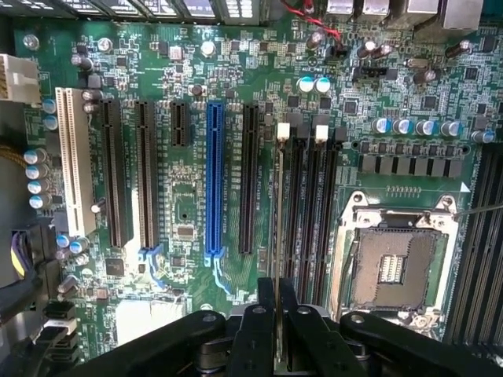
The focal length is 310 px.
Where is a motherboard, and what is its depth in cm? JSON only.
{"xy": [189, 212], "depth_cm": 19.6}
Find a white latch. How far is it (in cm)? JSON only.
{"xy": [284, 131], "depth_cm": 16.5}
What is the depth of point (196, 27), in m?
0.171
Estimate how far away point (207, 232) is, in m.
0.190
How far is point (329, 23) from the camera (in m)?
0.169
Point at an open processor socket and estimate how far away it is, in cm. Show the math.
Position in the image: (393, 267)
Edge pixels: (336, 250), (450, 267)
Size in pixels = √((450 − 336)² + (267 − 250)²) = 115 px
Physical size ≈ 7.7 cm
Distance = focal length × physical size ÷ size in pixels = 310 × 7.7 ÷ 115 = 20.8 cm
